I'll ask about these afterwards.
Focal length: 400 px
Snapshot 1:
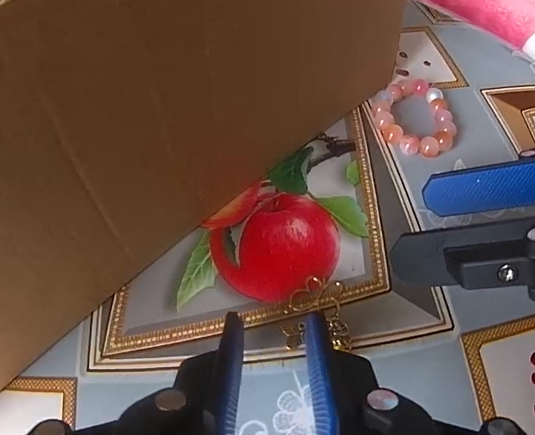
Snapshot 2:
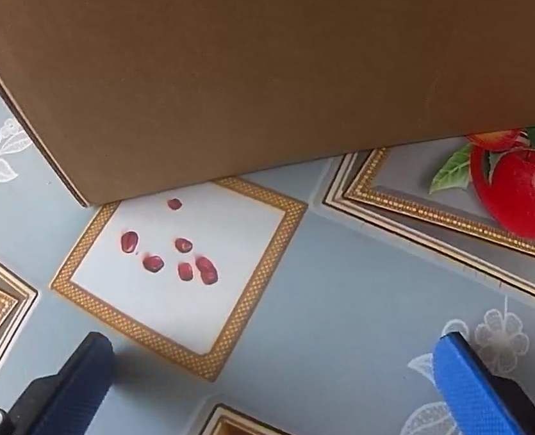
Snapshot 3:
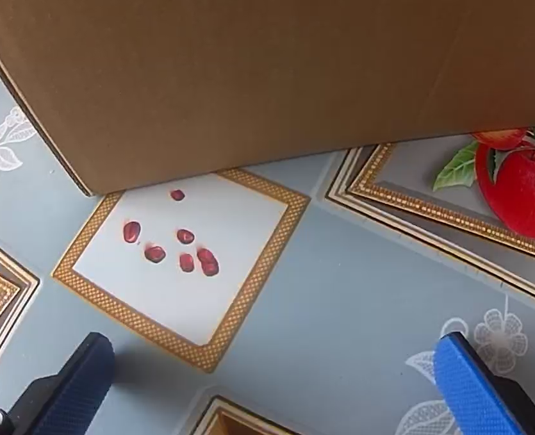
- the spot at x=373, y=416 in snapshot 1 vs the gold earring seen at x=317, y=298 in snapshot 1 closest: The spot at x=373, y=416 in snapshot 1
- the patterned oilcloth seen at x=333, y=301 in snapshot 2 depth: 11.9 cm
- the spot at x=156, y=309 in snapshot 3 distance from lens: 11.8 cm
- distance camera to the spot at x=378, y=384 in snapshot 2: 10.5 cm
